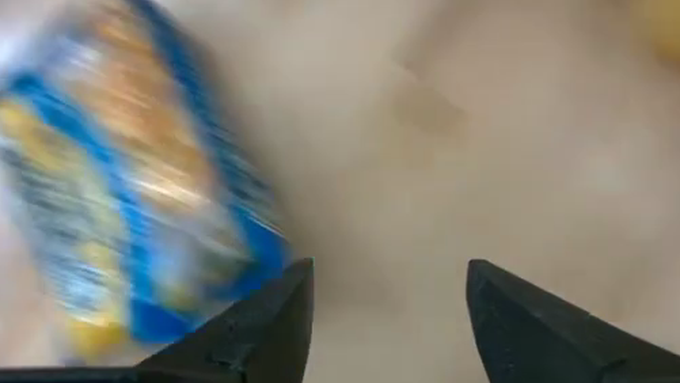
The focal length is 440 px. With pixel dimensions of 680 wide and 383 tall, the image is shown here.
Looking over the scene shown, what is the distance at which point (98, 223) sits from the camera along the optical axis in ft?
0.610

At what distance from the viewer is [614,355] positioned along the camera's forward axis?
6.0cm

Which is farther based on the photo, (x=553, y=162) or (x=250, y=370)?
(x=553, y=162)

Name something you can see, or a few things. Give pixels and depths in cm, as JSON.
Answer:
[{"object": "blue packet", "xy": [117, 170], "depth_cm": 17.8}]

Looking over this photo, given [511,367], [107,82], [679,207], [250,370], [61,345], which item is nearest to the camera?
[250,370]

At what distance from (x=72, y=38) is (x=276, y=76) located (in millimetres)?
83

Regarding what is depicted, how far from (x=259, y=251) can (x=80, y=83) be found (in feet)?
0.333

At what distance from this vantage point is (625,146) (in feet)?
0.488

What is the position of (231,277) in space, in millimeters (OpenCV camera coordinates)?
(-41, 33, 166)

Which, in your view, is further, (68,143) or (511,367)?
(68,143)

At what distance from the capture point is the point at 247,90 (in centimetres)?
19.2

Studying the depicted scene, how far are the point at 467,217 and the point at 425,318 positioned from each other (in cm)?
4.2

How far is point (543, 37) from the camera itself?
0.515 feet

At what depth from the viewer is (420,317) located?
169 millimetres

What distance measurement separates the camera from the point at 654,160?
0.146 meters

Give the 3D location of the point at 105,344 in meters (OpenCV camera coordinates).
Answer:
(-0.100, 0.065, 0.188)

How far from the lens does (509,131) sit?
160 millimetres

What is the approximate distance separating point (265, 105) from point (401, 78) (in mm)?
59
